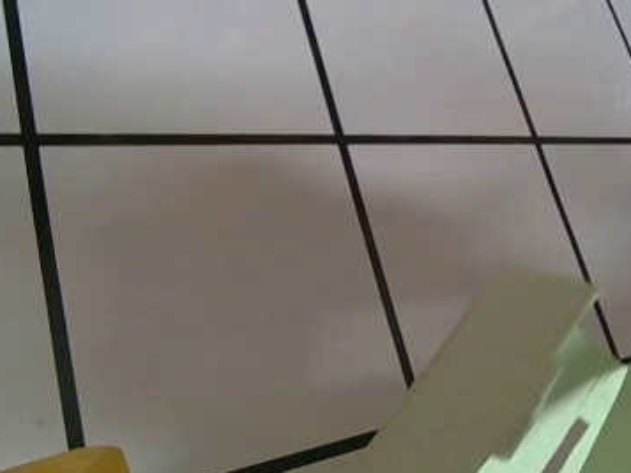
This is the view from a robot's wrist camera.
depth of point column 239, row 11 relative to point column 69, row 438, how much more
0.07 meters
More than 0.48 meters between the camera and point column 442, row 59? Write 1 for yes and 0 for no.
0
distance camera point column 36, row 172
0.20 meters
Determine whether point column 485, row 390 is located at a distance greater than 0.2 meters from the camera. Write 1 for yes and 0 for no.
0
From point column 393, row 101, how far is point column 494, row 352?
0.13 meters
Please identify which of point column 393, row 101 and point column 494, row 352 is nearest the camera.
point column 494, row 352
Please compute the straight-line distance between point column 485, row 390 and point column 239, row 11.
0.16 meters
